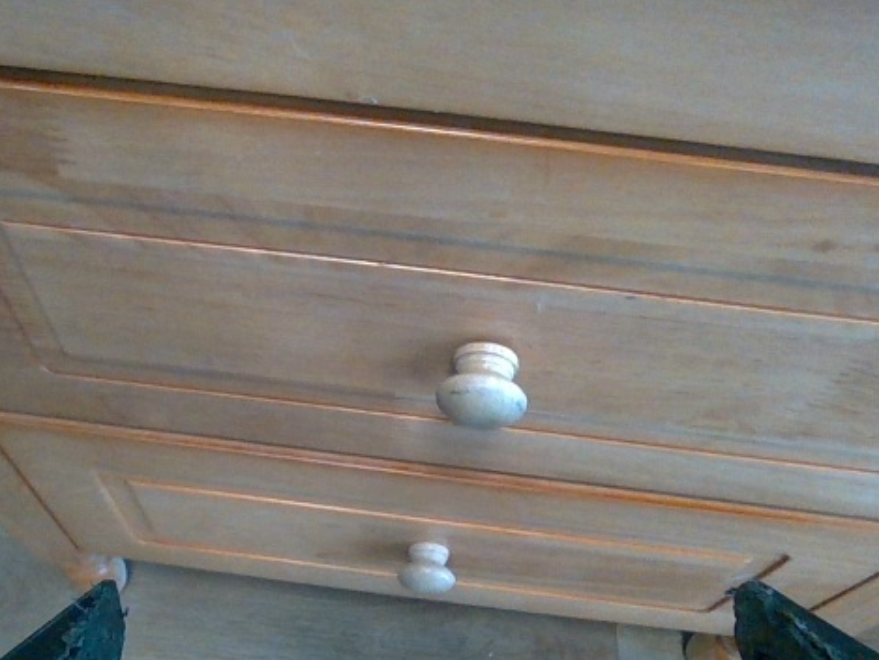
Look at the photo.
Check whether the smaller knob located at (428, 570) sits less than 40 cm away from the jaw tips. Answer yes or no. Yes.
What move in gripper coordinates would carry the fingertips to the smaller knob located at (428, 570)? Right by 2.4 cm, then down by 14.9 cm, then forward by 18.2 cm.
